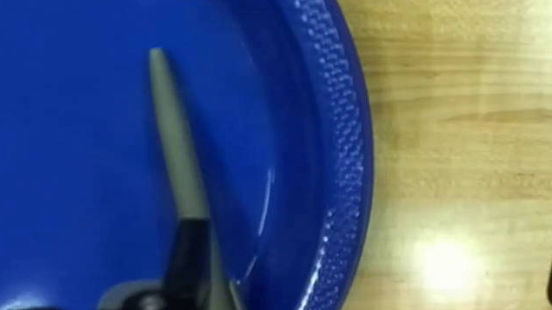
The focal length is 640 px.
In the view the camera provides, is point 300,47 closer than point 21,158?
Yes

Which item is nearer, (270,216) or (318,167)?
(318,167)

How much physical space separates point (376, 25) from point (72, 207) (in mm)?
114

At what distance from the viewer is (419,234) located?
0.220 m

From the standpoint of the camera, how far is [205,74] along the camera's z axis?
0.201 metres

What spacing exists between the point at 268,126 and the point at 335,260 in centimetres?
4.8

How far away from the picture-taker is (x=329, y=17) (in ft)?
0.583

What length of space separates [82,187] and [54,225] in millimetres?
16

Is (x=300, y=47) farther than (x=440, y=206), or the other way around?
(x=440, y=206)

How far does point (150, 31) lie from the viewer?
0.197 metres

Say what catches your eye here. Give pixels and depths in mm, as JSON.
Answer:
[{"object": "slender grey pen", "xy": [180, 146], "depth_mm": 199}]

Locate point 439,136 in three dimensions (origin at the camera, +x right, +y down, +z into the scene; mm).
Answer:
(54, -6, 213)

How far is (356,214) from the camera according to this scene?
0.628ft

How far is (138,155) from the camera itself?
0.206 meters

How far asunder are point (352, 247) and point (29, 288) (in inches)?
4.30

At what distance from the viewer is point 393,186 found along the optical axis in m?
0.215

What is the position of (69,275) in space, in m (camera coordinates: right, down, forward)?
(-0.069, 0.041, 0.213)

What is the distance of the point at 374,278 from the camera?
22.2cm
